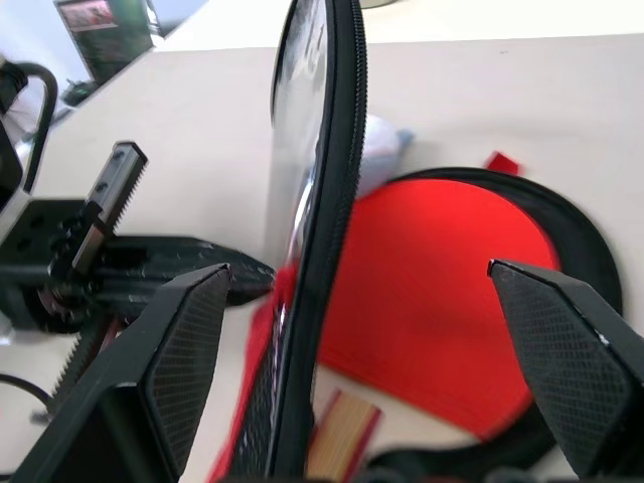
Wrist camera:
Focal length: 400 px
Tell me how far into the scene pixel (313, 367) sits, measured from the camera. Looks like 9.2 cm.
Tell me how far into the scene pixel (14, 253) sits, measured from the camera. Looks like 13.9 cm.
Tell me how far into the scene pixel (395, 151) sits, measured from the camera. Looks like 26.4 cm.
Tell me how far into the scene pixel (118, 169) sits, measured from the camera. Looks like 17.4 cm.
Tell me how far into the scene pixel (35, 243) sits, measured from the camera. Looks like 14.1 cm.
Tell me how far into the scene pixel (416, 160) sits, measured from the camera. Looks like 31.0 cm.
